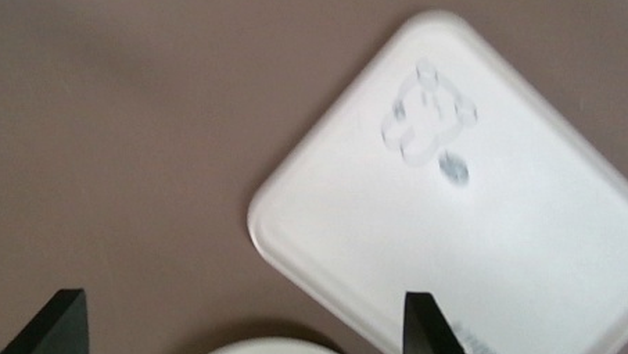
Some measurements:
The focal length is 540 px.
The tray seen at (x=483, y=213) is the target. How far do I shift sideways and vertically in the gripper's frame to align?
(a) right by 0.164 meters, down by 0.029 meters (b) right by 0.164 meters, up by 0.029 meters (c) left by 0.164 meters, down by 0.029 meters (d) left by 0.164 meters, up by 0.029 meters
(a) right by 0.164 meters, down by 0.029 meters
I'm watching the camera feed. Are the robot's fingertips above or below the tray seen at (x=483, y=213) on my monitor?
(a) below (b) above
(a) below
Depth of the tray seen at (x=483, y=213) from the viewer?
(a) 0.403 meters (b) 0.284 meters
(a) 0.403 meters
